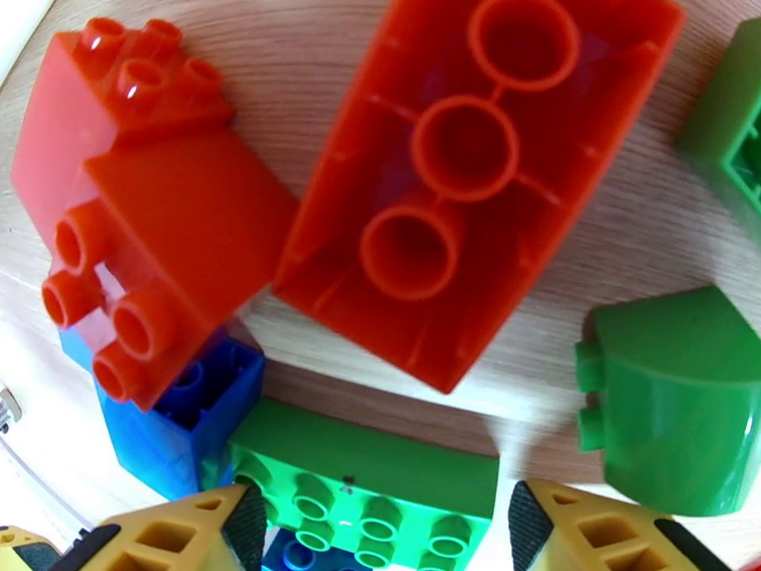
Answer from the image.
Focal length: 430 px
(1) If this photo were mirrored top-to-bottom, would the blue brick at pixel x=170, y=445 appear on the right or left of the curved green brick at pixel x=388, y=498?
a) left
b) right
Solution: a) left
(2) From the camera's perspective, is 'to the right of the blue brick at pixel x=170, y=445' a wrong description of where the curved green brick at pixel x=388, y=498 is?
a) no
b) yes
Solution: a) no
